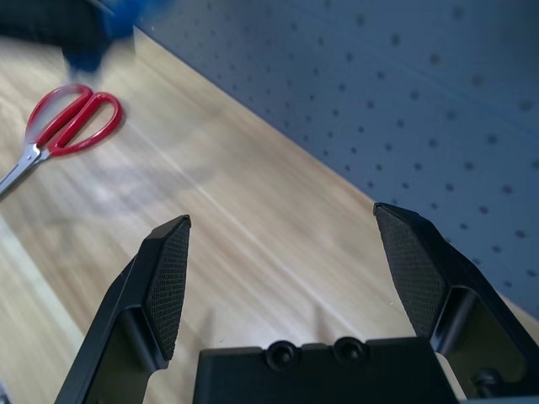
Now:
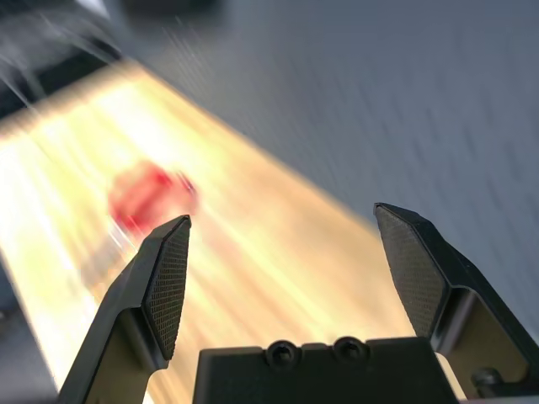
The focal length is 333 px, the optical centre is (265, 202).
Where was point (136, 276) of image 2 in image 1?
on the gripper
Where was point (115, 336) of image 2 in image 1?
on the gripper
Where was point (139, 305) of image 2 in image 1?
on the gripper
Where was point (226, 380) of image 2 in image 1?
on the gripper
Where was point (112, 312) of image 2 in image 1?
on the gripper
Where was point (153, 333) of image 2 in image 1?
on the gripper
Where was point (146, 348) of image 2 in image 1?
on the gripper
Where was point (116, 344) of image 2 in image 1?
on the gripper
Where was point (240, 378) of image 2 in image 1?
on the gripper
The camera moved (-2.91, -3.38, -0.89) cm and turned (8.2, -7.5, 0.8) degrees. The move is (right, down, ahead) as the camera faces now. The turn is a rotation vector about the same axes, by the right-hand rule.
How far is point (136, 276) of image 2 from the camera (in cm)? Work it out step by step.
Match in image 1: it moves with the camera, so can't triangulate
Depth ≈ 8.9 cm
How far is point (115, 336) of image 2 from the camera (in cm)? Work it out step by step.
Match in image 1: it moves with the camera, so can't triangulate
Depth ≈ 7.5 cm
